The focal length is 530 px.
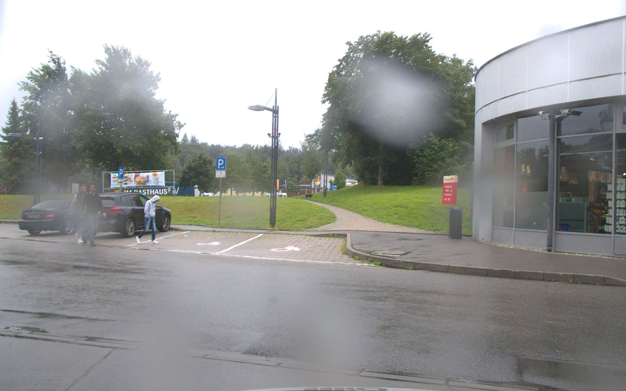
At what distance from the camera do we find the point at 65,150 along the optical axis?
161 ft

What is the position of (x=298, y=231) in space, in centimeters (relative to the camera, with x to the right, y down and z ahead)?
(-79, 150, 2118)

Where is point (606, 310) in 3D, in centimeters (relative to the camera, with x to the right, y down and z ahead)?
(403, 157, 735)

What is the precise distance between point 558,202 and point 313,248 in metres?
6.90

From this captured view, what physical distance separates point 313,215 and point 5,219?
20505mm

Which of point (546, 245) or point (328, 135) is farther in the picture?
point (328, 135)

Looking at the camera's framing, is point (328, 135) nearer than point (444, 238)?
No

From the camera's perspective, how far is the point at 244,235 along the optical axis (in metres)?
20.3

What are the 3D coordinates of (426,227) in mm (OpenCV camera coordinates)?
(4346, 1344, 21138)

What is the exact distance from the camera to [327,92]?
45708mm

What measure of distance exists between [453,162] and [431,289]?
3315 centimetres

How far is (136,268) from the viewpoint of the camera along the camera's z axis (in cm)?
1130

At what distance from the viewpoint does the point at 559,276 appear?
32.0ft

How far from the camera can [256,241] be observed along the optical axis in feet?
58.0

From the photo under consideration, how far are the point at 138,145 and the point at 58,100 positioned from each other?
40.2 feet

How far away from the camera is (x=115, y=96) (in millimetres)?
52920

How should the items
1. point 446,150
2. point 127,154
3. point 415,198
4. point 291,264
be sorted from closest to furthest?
1. point 291,264
2. point 415,198
3. point 446,150
4. point 127,154

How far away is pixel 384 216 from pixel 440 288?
17210 millimetres

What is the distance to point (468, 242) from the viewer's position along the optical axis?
15.6m

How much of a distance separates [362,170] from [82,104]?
28783 mm

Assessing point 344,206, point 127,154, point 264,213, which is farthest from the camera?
point 127,154

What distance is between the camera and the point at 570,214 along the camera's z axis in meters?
14.2

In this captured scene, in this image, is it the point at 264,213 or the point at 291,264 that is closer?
the point at 291,264
